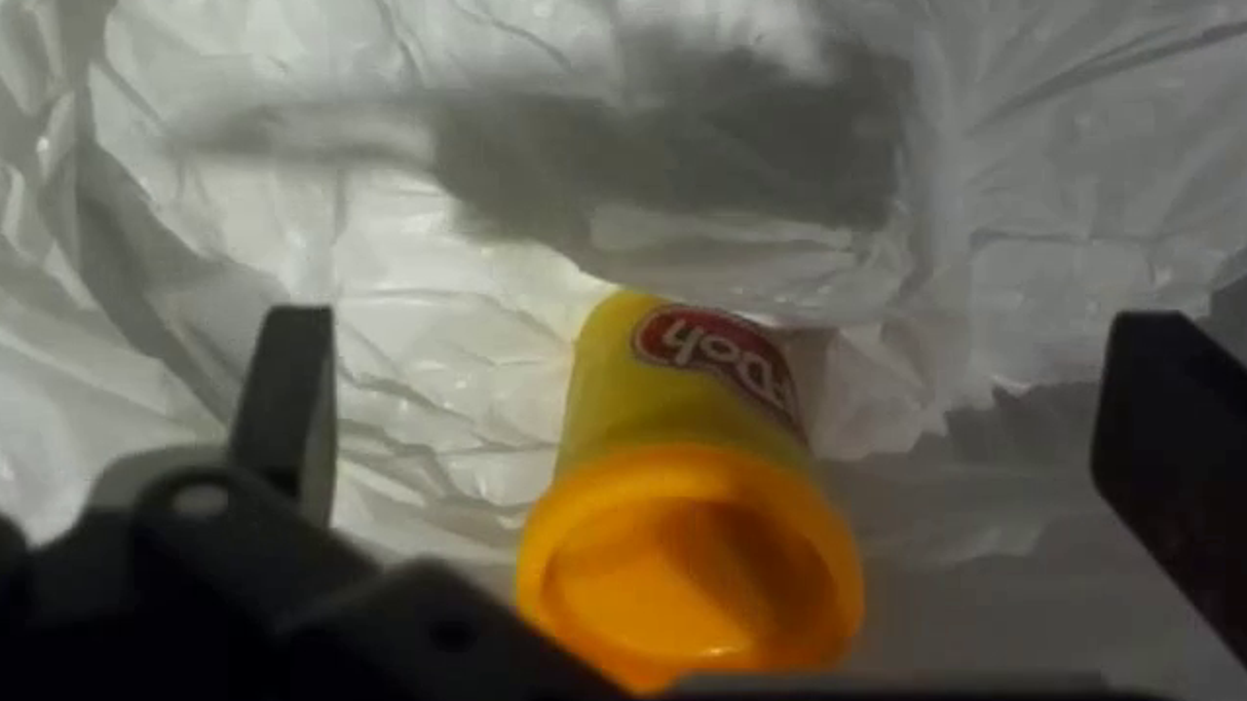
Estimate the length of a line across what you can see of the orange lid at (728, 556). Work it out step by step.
True size: about 5.0 cm
Opposite edges: (517, 586), (851, 540)
Apparent size = sqrt((851 - 517)^2 + (586 - 540)^2) = 337 px
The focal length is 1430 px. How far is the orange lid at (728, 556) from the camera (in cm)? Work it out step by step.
Distance = focal length * true size / apparent size = 1430 * 5.0 / 337 = 21.2 cm
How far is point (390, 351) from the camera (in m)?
0.260
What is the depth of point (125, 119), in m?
0.241
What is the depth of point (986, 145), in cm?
22.3
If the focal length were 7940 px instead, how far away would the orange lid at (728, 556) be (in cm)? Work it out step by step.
Distance = focal length * true size / apparent size = 7940 * 5.0 / 337 = 117.8 cm
